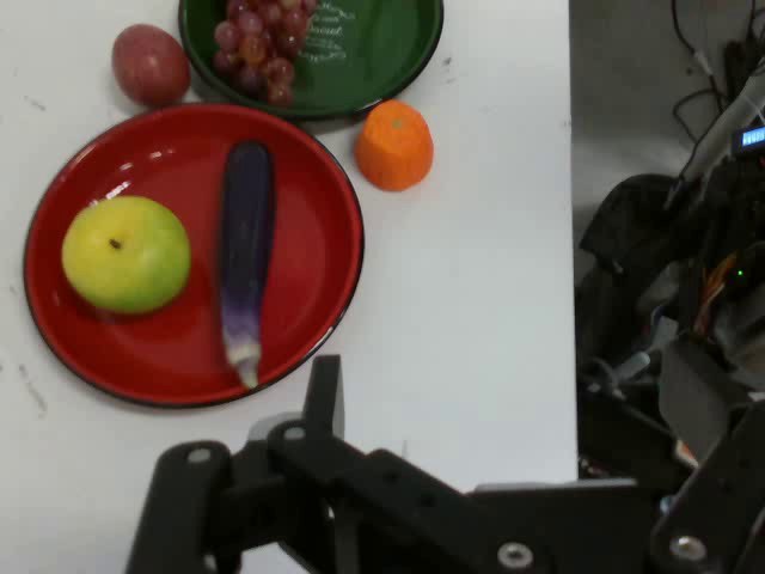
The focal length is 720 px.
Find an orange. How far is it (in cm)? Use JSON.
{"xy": [393, 144], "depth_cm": 54.5}
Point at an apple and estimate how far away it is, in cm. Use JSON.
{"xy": [126, 254], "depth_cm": 48.6}
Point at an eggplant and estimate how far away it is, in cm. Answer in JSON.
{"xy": [245, 256], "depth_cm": 51.9}
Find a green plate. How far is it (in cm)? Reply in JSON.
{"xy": [383, 54], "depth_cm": 62.9}
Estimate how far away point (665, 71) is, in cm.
132.8
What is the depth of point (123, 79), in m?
0.573
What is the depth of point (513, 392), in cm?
52.5
